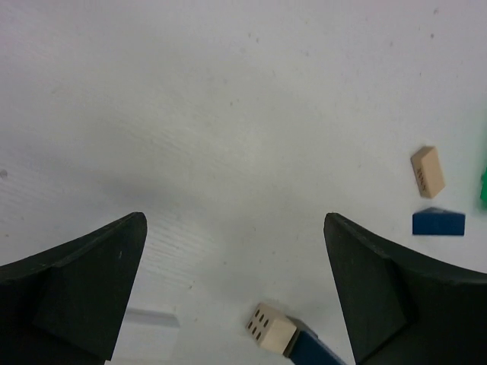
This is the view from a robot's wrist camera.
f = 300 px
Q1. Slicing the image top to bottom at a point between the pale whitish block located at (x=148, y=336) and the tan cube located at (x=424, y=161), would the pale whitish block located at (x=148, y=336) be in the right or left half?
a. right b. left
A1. b

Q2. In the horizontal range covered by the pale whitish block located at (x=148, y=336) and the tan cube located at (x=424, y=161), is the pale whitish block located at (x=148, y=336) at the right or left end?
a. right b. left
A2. b

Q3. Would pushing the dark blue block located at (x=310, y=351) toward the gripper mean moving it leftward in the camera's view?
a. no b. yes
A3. b

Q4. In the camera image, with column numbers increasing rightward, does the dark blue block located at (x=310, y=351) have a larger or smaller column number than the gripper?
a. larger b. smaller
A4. a

